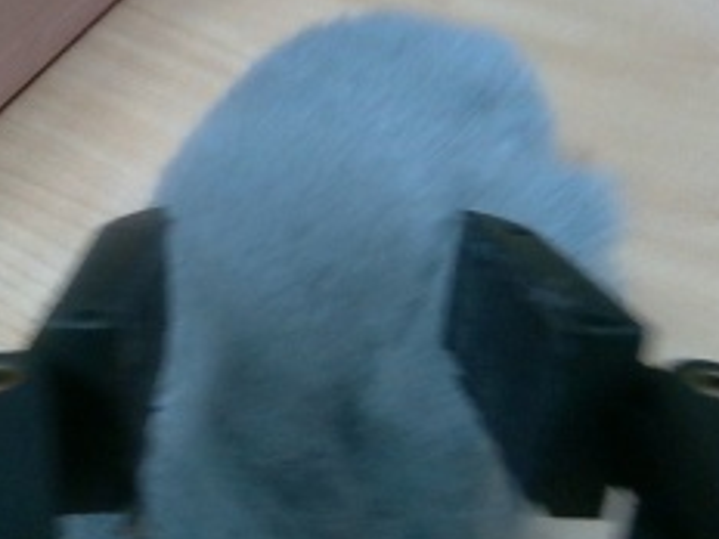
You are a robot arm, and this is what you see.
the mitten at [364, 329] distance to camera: 17.0 centimetres
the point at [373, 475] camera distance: 14.8 centimetres
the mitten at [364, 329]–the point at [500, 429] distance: 8.3 centimetres
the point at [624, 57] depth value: 26.2 centimetres
